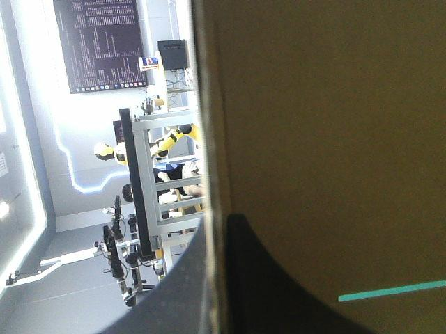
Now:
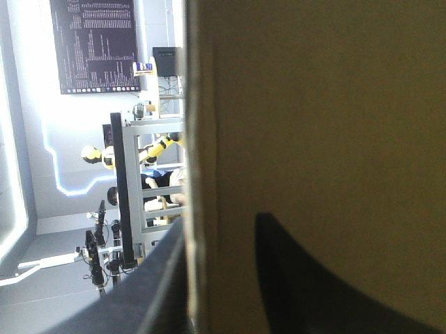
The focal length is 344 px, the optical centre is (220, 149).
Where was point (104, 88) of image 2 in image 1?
[112, 85]
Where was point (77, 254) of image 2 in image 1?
[95, 249]
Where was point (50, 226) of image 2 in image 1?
[68, 223]
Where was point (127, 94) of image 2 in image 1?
[135, 90]
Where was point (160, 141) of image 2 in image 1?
[170, 134]
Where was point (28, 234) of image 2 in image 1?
[48, 232]
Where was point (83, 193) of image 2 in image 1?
[99, 190]
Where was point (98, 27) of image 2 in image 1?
[102, 24]
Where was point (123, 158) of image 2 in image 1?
[135, 154]
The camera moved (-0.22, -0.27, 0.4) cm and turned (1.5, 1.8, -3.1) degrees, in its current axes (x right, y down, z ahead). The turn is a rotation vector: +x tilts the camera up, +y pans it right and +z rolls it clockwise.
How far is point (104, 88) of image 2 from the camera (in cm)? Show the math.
Same point in image 1: (112, 85)
Lens distortion: small
With the camera's turn undone = (112, 85) rotated by (-1.5, -1.8, 3.1) degrees = (104, 88)
Shift in x = 104 - 104 = 0 px, too small to triangulate
Estimated depth ≈ 468.2 cm
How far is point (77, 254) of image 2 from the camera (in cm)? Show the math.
Same point in image 1: (95, 249)
Lens distortion: small
With the camera's turn undone = (95, 249) rotated by (-1.5, -1.8, 3.1) degrees = (76, 253)
Shift in x = 76 - 77 = -1 px, too small to triangulate
Estimated depth ≈ 191.1 cm
